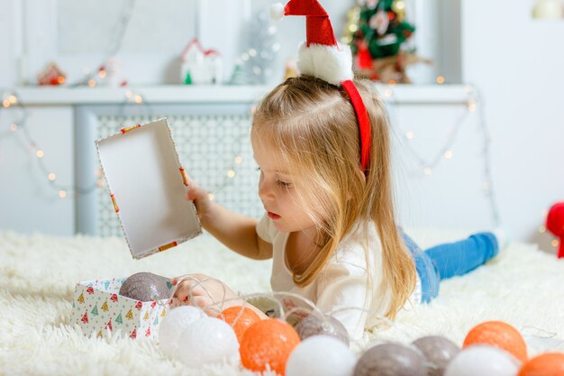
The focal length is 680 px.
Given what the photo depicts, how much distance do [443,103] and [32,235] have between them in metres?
1.34

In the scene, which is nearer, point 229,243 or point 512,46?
point 229,243

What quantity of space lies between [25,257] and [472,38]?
61.5 inches

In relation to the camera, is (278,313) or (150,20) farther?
(150,20)

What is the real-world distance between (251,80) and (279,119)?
51.6 inches

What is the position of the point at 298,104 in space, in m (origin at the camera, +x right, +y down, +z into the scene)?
(0.03, -0.13, 1.07)

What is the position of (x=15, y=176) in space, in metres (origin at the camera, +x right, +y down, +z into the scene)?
(-0.87, -0.04, 2.24)

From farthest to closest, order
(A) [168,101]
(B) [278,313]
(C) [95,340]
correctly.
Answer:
(A) [168,101]
(B) [278,313]
(C) [95,340]

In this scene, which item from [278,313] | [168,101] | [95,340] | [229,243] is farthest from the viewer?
[168,101]

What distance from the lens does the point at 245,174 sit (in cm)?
227

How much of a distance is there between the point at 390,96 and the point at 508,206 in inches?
21.8

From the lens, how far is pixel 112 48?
235 cm

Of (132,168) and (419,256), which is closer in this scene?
(132,168)

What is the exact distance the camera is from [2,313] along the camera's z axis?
1021 millimetres

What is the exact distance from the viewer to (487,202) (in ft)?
7.55

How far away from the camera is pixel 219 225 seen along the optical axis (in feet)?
4.24

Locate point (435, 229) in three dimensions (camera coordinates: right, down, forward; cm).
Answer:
(45, 12, 199)

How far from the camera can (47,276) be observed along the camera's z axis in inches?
52.1

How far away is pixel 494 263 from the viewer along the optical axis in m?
1.67

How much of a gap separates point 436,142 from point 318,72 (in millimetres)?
1255

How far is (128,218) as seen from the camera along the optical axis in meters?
1.14

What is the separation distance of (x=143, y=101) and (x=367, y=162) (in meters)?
1.28

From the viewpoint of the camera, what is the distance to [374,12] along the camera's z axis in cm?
230
